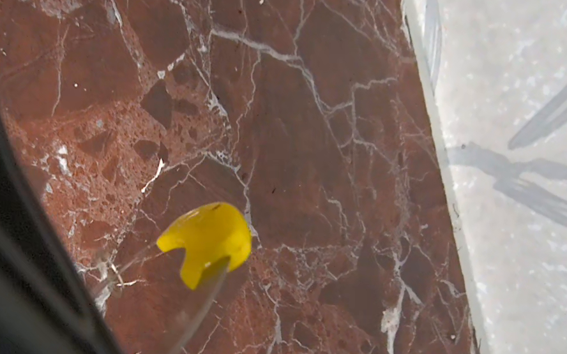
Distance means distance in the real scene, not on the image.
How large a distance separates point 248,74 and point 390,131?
0.151 m

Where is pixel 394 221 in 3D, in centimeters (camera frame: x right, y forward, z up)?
(9.5, 42.1, -4.1)

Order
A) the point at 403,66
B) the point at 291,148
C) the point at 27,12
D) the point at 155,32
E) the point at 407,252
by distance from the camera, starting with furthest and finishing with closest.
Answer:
the point at 403,66, the point at 407,252, the point at 291,148, the point at 155,32, the point at 27,12

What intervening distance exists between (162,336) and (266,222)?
116 mm

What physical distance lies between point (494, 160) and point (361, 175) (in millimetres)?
145

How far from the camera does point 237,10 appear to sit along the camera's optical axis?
0.356m

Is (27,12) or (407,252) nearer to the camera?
(27,12)

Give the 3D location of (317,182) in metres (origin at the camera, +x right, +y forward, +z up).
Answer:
(0.024, 0.377, -0.006)

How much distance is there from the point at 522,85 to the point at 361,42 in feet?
0.467

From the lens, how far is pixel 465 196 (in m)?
0.492

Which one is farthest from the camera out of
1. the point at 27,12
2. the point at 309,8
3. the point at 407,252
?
the point at 407,252

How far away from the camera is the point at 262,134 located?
1.157 ft

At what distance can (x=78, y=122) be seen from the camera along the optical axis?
0.271 metres

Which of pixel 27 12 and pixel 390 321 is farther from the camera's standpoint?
pixel 390 321

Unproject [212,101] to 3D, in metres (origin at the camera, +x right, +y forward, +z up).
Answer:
(-0.057, 0.331, 0.052)

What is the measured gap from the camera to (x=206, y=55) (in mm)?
334

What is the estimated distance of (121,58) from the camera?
0.295 metres

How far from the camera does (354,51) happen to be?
1.379 feet

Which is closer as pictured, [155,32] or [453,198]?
[155,32]

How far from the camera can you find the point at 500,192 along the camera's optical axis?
18.46 inches

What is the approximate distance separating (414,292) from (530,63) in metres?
0.208

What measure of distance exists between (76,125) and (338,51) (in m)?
0.238

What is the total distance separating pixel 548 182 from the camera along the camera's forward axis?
1.440 feet
